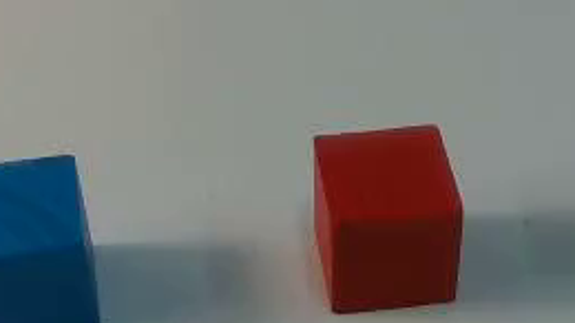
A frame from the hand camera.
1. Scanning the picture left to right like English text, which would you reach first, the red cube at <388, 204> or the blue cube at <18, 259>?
the blue cube
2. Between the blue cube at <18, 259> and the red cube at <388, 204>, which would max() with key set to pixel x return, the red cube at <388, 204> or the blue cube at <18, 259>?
the red cube
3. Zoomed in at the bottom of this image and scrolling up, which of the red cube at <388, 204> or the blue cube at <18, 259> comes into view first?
the blue cube
